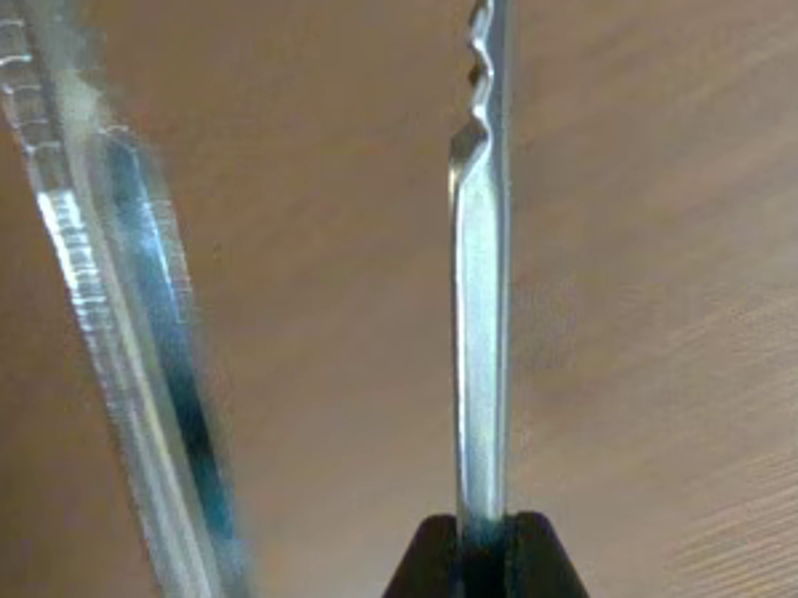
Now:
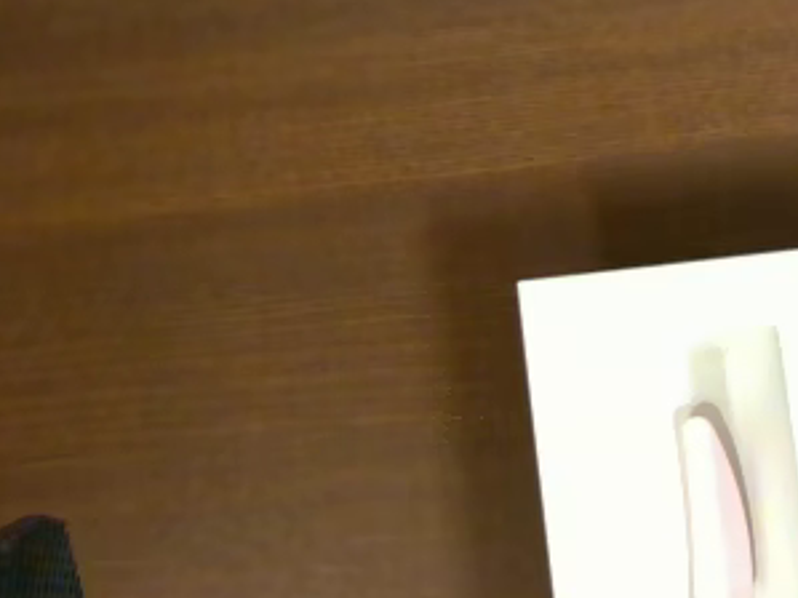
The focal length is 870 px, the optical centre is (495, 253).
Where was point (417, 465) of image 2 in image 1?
out of view
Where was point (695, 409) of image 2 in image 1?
out of view
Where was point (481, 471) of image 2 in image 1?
out of view
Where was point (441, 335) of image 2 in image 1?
out of view
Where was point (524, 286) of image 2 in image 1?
out of view
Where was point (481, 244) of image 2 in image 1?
out of view
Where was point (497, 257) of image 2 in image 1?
out of view
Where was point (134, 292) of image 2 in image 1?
out of view
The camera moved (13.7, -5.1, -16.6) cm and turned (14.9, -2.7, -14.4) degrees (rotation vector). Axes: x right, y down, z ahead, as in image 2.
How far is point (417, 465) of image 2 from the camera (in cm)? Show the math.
Match in image 1: out of view, so can't triangulate
Depth: about 36.7 cm
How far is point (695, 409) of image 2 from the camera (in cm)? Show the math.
Match in image 1: out of view, so can't triangulate
Depth: about 35.6 cm
